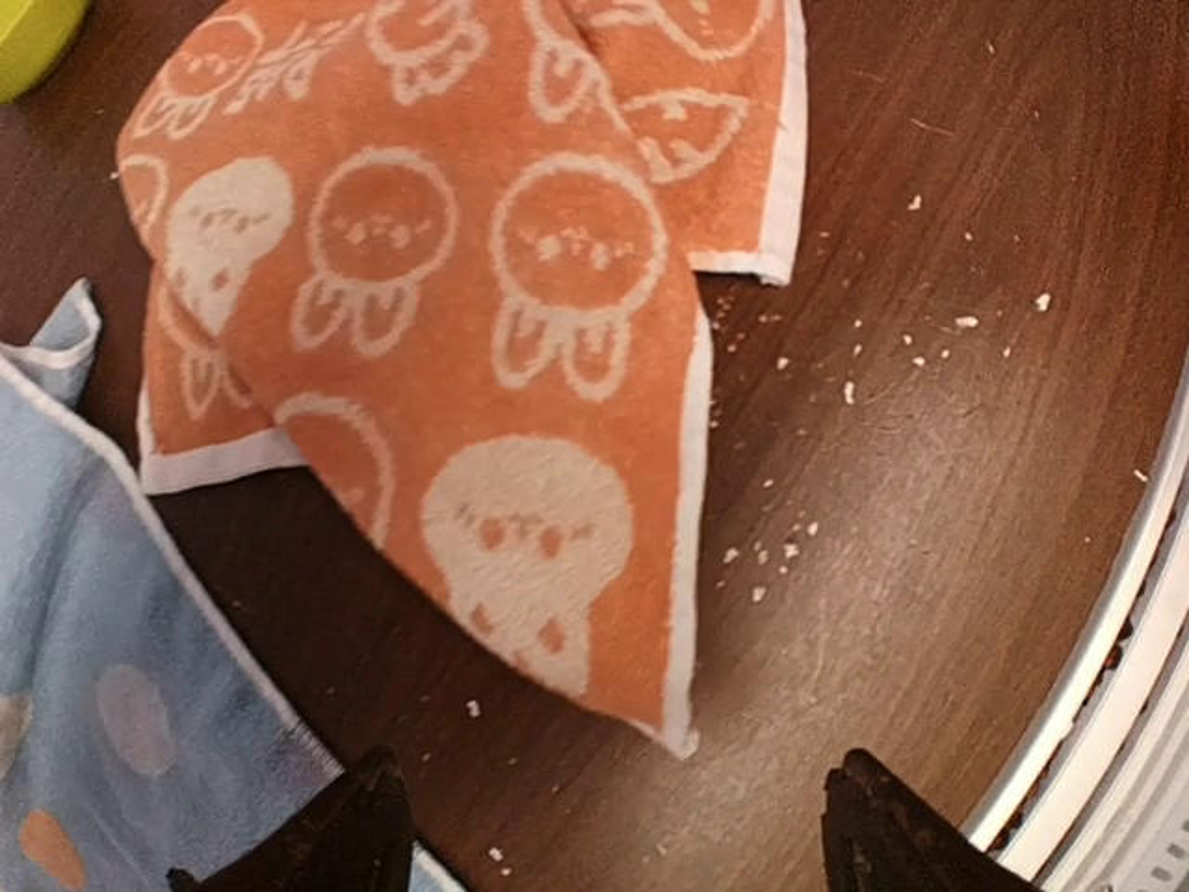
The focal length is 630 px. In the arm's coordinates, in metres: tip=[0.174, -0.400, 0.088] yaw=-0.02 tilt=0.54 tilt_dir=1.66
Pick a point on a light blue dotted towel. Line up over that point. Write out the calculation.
Light blue dotted towel: at (155, 753)
Going straight down, the gripper lands at: (630, 714)
Gap right in the picture ≈ -0.178 m
Gap up in the picture ≈ -0.047 m
Picture right, in the arm's axes = (cos(yaw), sin(yaw)) = (cos(-0.02), sin(-0.02)) = (1.000, -0.020)
Picture up, in the arm's axes = (-sin(yaw), cos(yaw)) = (0.020, 1.000)
Move = gap right × picture right + gap up × picture up = -0.178 × (1.000, -0.020) + (-0.047) × (0.020, 1.000) = (-0.179, -0.043) m
Goal = tip + move = (0.174, -0.400) + (-0.179, -0.043) = (-0.005, -0.443) m
Length of the move = √((-0.179)² + (-0.043)²) = 0.184 m
Lined up already (within 0.02 m)? 0.184 ≥ 0.02, so no
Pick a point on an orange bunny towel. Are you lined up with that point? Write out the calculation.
Orange bunny towel: at (422, 218)
Going straight down, the gripper lands at: (630, 714)
Gap right in the picture ≈ -0.060 m
Gap up in the picture ≈ 0.130 m
Picture right, in the arm's axes = (cos(yaw), sin(yaw)) = (cos(-0.02), sin(-0.02)) = (1.000, -0.020)
Picture up, in the arm's axes = (-sin(yaw), cos(yaw)) = (0.020, 1.000)
Move = gap right × picture right + gap up × picture up = -0.060 × (1.000, -0.020) + 0.130 × (0.020, 1.000) = (-0.057, 0.131) m
Goal = tip + move = (0.174, -0.400) + (-0.057, 0.131) = (0.117, -0.269) m
Length of the move = √((-0.057)² + 0.131²) = 0.143 m
Lined up (within 0.02 m)? 0.143 ≥ 0.02, so no
